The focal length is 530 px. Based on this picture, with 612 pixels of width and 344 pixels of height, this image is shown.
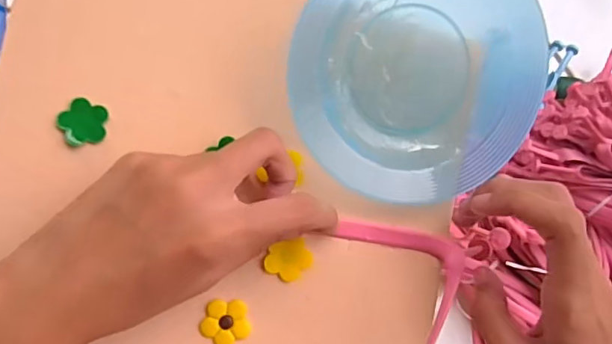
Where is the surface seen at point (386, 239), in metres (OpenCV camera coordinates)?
(0.043, 0.035, 0.277)

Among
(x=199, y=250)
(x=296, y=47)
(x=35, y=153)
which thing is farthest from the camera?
(x=35, y=153)

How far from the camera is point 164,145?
0.270m

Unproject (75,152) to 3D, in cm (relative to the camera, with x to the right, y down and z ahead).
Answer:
(-11.3, -1.0, 27.0)

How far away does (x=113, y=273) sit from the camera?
0.713 feet

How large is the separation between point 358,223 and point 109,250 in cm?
12.0

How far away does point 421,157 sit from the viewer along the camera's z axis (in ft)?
0.911

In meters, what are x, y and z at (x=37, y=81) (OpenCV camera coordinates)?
(-0.131, -0.045, 0.269)

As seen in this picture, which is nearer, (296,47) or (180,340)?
(296,47)

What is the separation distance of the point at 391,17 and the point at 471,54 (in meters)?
0.048

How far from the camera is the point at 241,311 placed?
0.270 metres

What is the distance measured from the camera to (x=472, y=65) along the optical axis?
0.276 metres

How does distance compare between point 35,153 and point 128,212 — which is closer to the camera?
point 128,212

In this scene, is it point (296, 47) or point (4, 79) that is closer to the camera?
point (296, 47)

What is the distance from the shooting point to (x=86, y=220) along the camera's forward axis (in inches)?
9.01

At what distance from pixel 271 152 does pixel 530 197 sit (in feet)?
0.375

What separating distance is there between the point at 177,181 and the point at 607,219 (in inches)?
16.63

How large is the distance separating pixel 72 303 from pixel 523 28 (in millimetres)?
240

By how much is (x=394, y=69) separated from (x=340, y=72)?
2.9cm

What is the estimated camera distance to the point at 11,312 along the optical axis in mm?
215

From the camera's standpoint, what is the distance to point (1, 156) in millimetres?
266

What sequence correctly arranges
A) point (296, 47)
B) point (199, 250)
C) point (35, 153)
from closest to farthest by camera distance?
point (199, 250), point (296, 47), point (35, 153)

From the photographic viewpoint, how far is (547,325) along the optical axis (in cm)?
22.7
